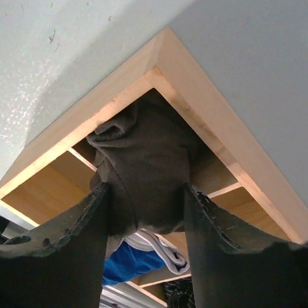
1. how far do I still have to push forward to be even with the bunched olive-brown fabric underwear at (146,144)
1 centimetre.
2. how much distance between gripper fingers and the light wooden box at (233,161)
5 centimetres.
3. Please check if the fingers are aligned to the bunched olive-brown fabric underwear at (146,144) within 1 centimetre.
No.
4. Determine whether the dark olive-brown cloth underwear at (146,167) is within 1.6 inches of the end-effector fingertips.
Yes.
